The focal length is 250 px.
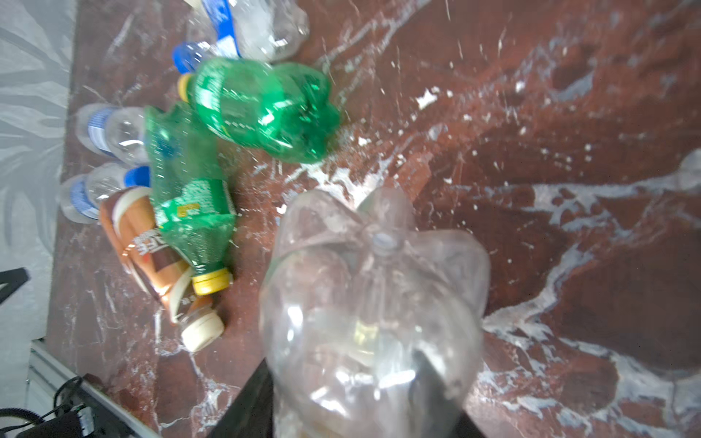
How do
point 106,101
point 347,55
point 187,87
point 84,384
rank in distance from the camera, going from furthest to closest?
point 106,101 > point 84,384 > point 187,87 > point 347,55

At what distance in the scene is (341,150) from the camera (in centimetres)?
19.4

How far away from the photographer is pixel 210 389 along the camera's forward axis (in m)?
0.247

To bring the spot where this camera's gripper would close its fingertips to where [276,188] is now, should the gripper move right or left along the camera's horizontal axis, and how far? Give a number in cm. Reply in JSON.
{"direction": "left", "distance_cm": 5.8}

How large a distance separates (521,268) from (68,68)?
0.899 metres

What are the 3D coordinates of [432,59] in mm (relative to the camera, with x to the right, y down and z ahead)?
(61, -102, 166)

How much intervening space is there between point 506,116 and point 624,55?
5.3 centimetres

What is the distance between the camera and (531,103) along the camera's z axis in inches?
5.48

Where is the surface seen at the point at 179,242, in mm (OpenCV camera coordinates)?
(-138, 17, 210)

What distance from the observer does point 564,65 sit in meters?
0.133

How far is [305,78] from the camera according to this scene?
15.8 centimetres

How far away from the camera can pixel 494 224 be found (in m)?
0.143

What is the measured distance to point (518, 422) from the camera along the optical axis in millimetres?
132

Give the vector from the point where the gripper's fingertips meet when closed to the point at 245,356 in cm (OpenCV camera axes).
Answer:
(-8.7, 6.6, 13.3)

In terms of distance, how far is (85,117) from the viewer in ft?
0.948

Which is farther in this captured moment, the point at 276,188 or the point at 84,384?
the point at 84,384

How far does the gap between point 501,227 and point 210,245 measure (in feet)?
0.731

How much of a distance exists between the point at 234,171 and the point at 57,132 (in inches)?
23.88

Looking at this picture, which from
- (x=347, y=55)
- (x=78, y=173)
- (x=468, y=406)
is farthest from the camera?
(x=78, y=173)

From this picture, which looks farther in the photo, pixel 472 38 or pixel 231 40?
pixel 231 40

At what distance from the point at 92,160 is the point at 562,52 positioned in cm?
61.9

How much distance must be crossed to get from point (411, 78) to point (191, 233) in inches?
8.10

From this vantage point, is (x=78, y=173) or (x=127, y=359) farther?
(x=78, y=173)

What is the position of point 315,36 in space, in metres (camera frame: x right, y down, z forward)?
(-0.023, -0.149, 0.213)

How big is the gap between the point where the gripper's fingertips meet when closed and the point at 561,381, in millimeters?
121

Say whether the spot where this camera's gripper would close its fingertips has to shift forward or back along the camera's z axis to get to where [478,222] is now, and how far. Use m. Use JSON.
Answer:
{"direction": "forward", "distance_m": 0.053}

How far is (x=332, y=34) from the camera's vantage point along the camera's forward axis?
0.673ft
